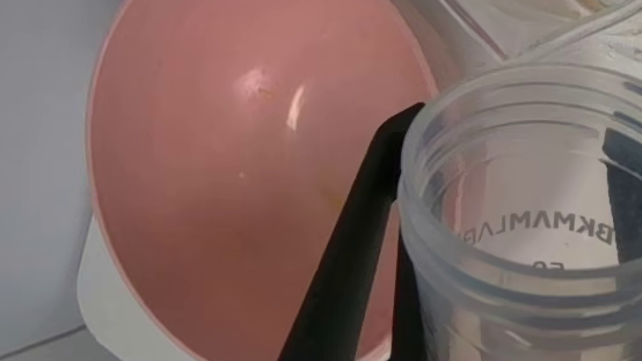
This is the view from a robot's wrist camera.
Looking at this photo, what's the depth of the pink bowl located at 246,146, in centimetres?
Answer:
about 32.0 cm
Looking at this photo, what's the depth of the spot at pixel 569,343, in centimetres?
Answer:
about 7.3 cm
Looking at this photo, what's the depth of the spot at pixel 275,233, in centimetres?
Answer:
about 31.9 cm
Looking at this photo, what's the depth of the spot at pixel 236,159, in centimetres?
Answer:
about 32.0 cm
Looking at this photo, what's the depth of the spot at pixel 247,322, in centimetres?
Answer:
about 28.9 cm
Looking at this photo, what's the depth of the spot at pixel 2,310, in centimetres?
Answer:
about 39.9 cm
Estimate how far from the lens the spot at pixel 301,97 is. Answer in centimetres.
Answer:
about 31.5 cm
